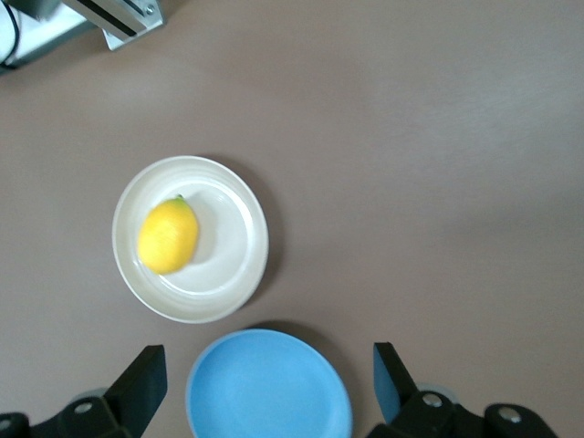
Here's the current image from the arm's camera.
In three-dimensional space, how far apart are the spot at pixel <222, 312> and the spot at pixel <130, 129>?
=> 0.258m
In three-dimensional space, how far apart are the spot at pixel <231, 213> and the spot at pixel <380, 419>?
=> 0.299m
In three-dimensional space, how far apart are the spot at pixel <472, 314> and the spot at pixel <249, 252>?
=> 0.256m
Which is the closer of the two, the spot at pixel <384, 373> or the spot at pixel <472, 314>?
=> The spot at pixel <384, 373>
